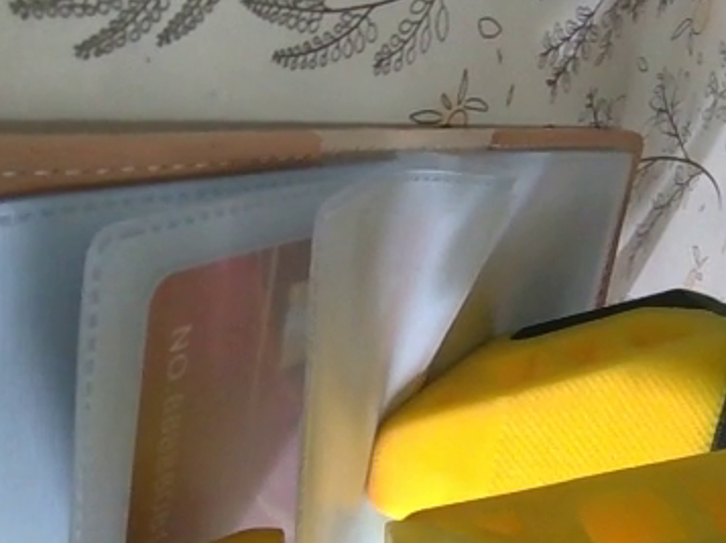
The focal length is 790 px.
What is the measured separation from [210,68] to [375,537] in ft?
0.30

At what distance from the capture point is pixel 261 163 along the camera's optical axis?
94mm

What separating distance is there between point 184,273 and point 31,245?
0.02 meters

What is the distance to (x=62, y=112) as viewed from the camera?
76 mm

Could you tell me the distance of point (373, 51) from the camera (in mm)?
106

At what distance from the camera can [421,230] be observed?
121mm

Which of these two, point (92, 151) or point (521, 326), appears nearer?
point (92, 151)

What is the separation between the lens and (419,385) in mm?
135

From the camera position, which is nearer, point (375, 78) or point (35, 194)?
point (35, 194)

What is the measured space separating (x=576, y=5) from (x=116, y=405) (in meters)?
0.11

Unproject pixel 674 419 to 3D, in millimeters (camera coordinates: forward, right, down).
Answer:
(132, 51, 24)

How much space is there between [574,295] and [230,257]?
10.1 centimetres

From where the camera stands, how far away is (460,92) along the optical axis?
0.12 m

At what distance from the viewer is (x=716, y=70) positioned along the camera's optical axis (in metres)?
0.20

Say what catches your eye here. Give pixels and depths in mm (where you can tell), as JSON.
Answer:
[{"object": "clear sleeve", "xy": [377, 295]}, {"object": "red card", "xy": [224, 395], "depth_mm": 98}]

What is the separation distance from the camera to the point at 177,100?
0.281 feet

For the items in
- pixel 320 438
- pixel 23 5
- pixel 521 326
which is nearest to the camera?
pixel 23 5

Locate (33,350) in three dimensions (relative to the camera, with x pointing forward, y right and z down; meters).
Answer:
(0.076, -0.032, 0.008)
